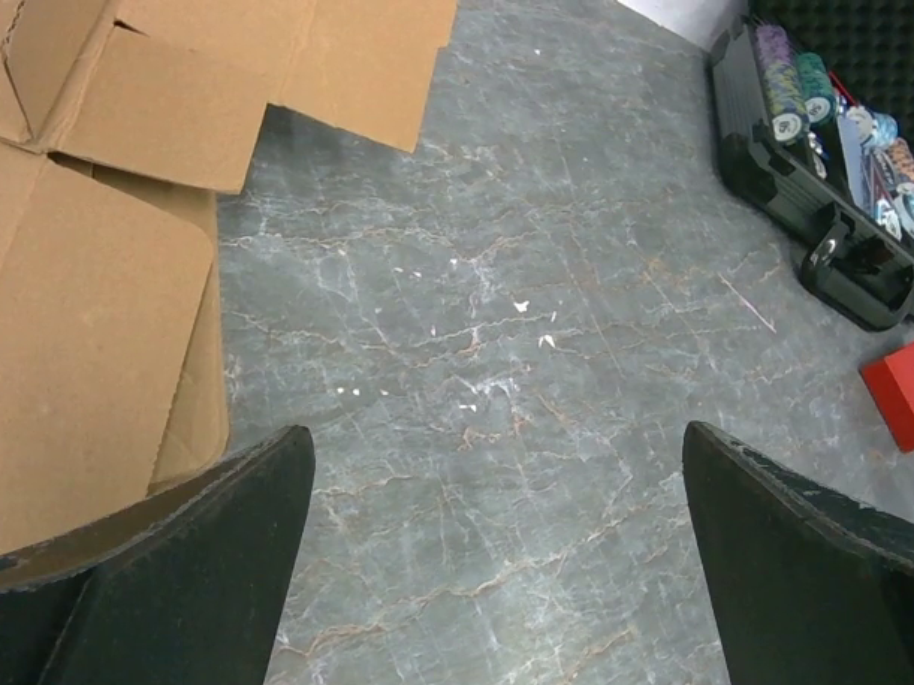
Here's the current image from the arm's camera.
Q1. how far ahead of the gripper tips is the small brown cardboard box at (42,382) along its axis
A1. 3.7 cm

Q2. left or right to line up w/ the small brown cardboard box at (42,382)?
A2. left

